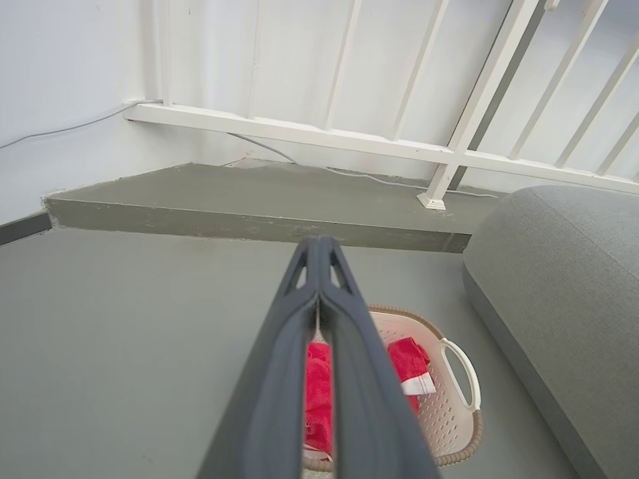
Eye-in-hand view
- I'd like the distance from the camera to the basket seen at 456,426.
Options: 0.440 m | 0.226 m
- 0.440 m
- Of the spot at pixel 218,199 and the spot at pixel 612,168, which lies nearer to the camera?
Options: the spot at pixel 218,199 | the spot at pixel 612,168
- the spot at pixel 218,199
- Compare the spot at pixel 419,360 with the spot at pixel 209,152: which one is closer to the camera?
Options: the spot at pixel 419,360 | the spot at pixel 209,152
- the spot at pixel 419,360
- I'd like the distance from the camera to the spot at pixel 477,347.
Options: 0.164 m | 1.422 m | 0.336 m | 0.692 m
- 0.692 m
